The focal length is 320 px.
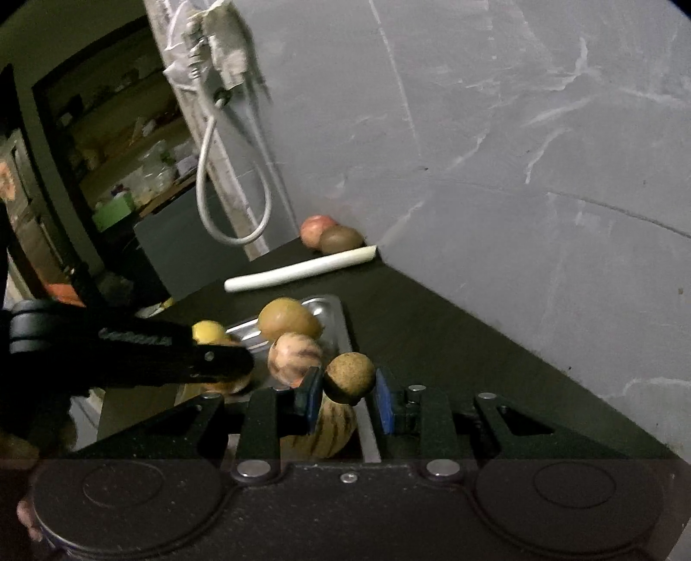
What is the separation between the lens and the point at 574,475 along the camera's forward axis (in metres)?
0.045

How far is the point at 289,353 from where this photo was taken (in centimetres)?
28.5

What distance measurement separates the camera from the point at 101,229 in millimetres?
1523

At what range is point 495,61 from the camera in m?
0.142

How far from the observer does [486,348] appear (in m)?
0.276

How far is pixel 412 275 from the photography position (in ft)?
1.325

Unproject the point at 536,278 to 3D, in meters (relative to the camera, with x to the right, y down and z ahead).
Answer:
(0.143, -0.017, 0.216)

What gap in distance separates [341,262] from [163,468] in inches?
16.56

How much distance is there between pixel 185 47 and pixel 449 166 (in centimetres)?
69.3

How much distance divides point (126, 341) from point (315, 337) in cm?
23.8

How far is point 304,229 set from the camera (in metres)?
0.539

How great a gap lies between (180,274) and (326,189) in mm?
903

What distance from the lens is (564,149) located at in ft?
0.463

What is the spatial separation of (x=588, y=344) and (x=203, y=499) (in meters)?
0.249

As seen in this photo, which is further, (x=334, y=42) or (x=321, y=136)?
(x=321, y=136)

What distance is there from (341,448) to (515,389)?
5.73 inches

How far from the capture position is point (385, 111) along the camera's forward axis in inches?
10.63

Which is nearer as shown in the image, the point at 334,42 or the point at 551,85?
the point at 551,85

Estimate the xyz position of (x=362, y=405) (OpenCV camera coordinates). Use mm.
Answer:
(11, 85, 251)

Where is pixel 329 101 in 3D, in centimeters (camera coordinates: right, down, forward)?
(-2.4, -24.8, 34.8)

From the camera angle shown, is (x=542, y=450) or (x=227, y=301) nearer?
(x=542, y=450)

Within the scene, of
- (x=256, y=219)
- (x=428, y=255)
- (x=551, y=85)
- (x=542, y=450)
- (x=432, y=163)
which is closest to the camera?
(x=542, y=450)

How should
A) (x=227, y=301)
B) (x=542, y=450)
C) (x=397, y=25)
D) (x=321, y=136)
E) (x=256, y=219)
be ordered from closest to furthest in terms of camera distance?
(x=542, y=450)
(x=397, y=25)
(x=321, y=136)
(x=227, y=301)
(x=256, y=219)
